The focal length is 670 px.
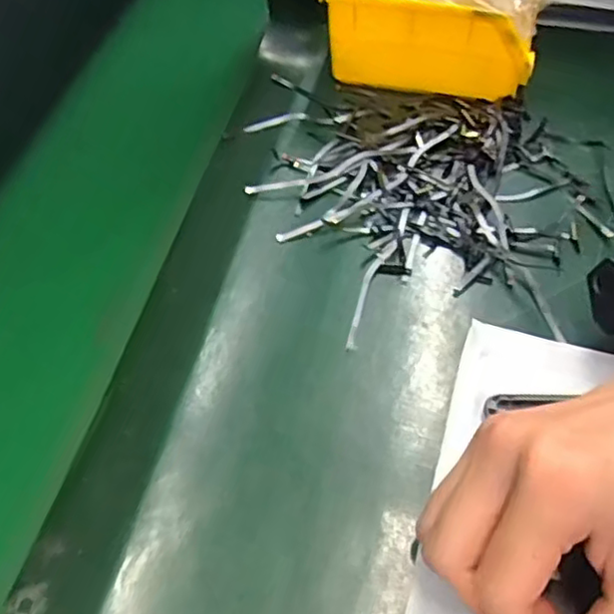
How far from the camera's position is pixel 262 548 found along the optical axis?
28.9cm

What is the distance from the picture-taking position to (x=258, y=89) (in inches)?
18.27

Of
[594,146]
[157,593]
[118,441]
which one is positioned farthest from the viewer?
[594,146]

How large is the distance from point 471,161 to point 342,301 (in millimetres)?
128

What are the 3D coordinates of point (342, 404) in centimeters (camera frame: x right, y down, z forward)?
(1.8, 4.7, 32.6)

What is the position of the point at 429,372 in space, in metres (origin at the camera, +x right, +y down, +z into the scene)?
(0.061, 0.032, 0.331)

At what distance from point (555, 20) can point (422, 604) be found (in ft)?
1.434

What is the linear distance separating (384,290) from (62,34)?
2.357 feet

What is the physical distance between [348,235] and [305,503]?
0.517 feet

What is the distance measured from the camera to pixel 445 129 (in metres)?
0.425

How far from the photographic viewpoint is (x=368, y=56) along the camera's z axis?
0.445m

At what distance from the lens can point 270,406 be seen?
32.5 cm

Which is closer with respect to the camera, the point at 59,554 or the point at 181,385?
the point at 59,554

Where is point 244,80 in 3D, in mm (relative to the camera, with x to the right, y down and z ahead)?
(-44, -163, 473)

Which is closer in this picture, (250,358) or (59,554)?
(59,554)

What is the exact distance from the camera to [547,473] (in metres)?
0.216

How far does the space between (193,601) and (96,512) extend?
58 mm

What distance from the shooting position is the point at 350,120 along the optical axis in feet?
1.449

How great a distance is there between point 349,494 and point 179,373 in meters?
0.102

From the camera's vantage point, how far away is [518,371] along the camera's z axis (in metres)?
0.324

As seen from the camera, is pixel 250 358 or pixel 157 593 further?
pixel 250 358

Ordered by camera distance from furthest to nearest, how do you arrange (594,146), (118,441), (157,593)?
(594,146) > (118,441) > (157,593)

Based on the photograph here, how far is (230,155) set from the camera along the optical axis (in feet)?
1.395
